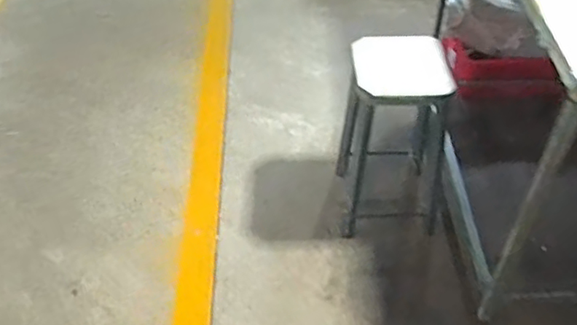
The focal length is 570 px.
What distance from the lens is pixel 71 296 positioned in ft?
5.58

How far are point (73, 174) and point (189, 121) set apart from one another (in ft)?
1.54

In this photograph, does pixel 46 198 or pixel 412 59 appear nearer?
pixel 412 59

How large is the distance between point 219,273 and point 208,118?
0.76m

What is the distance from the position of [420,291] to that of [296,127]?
33.58 inches

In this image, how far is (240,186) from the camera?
6.578 feet

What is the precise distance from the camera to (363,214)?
1800 mm

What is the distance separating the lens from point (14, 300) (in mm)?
1700

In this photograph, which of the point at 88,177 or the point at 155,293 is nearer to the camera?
the point at 155,293

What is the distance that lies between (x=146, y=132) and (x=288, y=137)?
53.5 cm

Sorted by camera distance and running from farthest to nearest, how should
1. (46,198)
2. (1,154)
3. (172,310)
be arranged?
1. (1,154)
2. (46,198)
3. (172,310)

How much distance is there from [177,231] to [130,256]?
0.16 m

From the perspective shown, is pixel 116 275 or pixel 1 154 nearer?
pixel 116 275

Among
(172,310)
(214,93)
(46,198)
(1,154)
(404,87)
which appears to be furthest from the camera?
(214,93)

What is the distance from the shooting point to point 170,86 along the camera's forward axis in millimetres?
2465

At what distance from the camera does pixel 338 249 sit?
1785 mm

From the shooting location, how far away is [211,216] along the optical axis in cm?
193.9

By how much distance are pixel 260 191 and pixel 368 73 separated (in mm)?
613

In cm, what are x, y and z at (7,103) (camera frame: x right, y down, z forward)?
(-111.9, -23.5, 242.3)

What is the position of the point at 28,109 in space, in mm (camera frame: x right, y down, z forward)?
(-1028, -208, 2398)

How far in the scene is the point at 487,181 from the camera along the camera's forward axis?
1769mm

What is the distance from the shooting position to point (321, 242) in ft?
5.93

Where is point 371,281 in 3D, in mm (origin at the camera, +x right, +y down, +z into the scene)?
(250, 361, 1704)
